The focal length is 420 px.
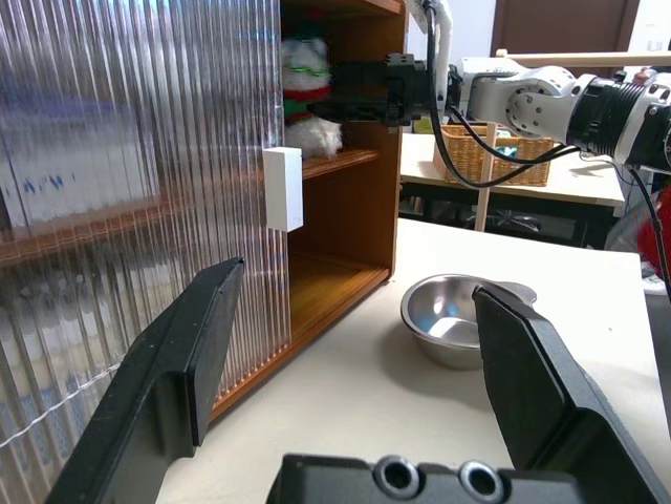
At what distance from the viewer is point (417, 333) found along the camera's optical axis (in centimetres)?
36.3

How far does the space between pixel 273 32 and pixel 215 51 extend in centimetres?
5.4

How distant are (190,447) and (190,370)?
0.064 feet

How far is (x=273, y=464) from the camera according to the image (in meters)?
0.273

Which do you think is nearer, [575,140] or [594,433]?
[594,433]

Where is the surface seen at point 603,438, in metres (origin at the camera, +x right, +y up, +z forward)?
(0.042, -0.029, 0.065)

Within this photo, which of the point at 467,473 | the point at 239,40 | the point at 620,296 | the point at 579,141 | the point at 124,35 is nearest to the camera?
the point at 467,473

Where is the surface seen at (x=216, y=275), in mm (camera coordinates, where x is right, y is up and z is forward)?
(-26, -5, 89)

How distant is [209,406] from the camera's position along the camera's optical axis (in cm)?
7.9

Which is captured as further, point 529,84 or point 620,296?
point 620,296

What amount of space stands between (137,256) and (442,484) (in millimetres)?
210

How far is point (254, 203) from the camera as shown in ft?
0.954

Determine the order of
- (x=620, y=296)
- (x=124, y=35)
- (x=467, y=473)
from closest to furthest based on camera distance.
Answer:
(x=467, y=473) → (x=124, y=35) → (x=620, y=296)

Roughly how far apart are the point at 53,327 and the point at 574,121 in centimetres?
37.4

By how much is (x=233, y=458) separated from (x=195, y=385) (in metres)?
0.245

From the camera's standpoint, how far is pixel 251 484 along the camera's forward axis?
10.23 inches

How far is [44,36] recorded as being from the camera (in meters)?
0.168

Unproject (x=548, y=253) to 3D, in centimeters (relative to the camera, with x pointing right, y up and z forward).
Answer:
(32.3, 0.1, 62.2)

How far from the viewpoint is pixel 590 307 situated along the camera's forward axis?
472 millimetres

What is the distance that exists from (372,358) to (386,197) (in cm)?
19.3

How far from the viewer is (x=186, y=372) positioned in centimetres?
6.6

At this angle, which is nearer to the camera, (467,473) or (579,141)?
(467,473)

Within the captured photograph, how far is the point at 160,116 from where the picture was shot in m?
0.219
